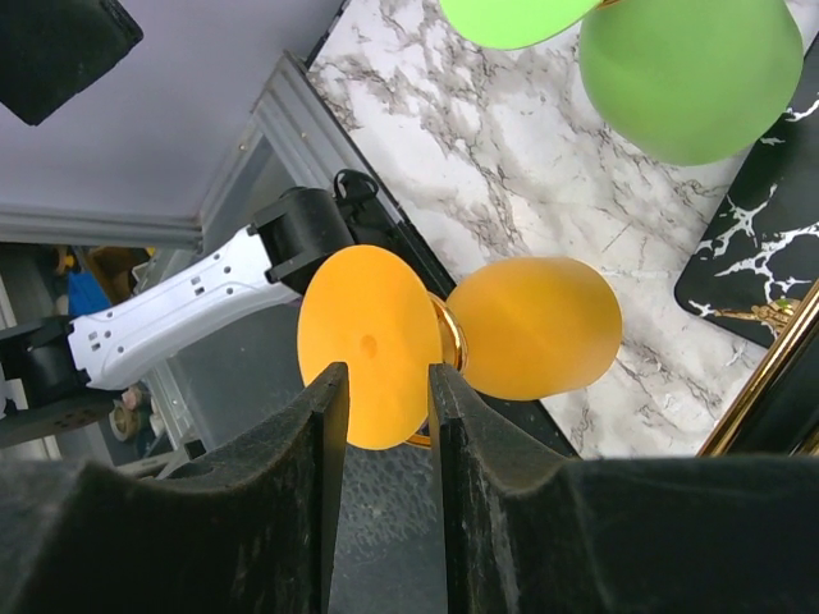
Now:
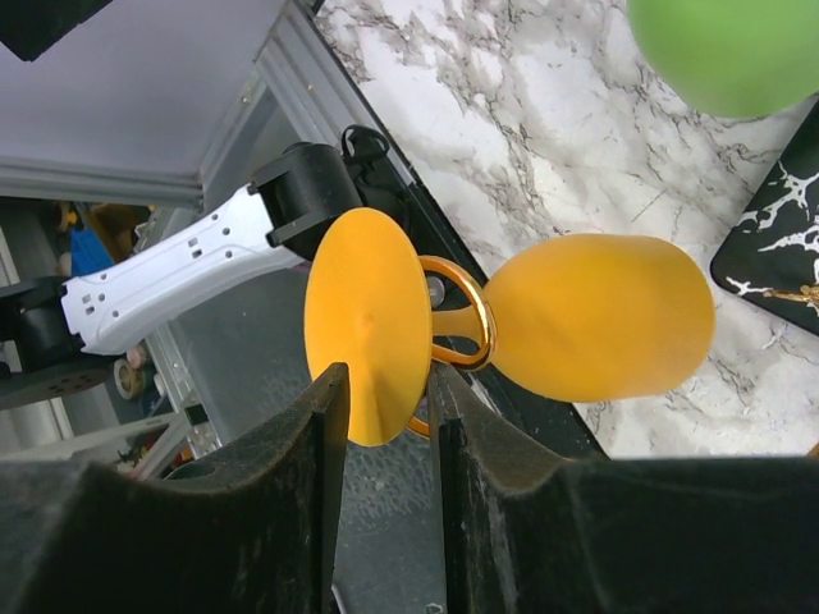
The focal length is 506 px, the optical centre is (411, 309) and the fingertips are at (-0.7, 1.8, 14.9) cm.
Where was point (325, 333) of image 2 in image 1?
[320, 356]
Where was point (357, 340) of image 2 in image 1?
[353, 359]
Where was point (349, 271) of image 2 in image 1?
[343, 302]
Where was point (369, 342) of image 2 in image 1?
[361, 361]
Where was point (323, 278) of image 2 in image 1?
[316, 307]
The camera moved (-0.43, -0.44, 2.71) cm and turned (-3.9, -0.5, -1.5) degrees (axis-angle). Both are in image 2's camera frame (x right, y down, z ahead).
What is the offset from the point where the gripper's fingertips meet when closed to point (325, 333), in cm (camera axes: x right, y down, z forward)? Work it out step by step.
In image 1: (320, 356)
Lens distortion: small
Without the rotation = (320, 356) rotated by (3.9, 0.5, 1.5) degrees = (324, 319)
Parallax in y = 319 - 333 = -14 px
Pixels from centre = 319 - 309 = 10 px
Depth = (focal length · move down - pixels from centre · move ahead) / parallax = (506 · (-0.44) - 10 · 2.71) / (-14) = (-222.64 - 27.1) / (-14) = -249.74 / (-14) = 17.8 cm
Right of the camera = (x - centre x) · depth / focal length = (325 - 411) · 17.8 / 506 = -3.0 cm
Down from the camera = (y - centre y) · depth / focal length = (333 - 309) · 17.8 / 506 = 0.8 cm
From the fingertips = (right, down, depth) - fingertips = (-3.0, 0.8, 17.8) - (-0.7, 1.8, 14.9) = (-2.3, -1.0, 2.9) cm
Between the fingers? no
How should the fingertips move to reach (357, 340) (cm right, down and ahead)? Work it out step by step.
In image 1: (353, 359)
Lens distortion: small
Without the rotation = (353, 359) rotated by (3.9, 0.5, 1.5) degrees = (357, 323)
Parallax in y = 323 - 340 = -17 px
Pixels from centre = 323 - 309 = 14 px
Depth = (focal length · move down - pixels from centre · move ahead) / parallax = (506 · (-0.44) - 14 · 2.71) / (-17) = (-222.64 - 37.94) / (-17) = -260.58 / (-17) = 15.3 cm
Right of the camera = (x - centre x) · depth / focal length = (357 - 411) · 15.3 / 506 = -1.6 cm
Down from the camera = (y - centre y) · depth / focal length = (340 - 309) · 15.3 / 506 = 0.9 cm
From the fingertips = (right, down, depth) - fingertips = (-1.6, 0.9, 15.3) - (-0.7, 1.8, 14.9) = (-0.9, -0.9, 0.4) cm
Between the fingers? maybe
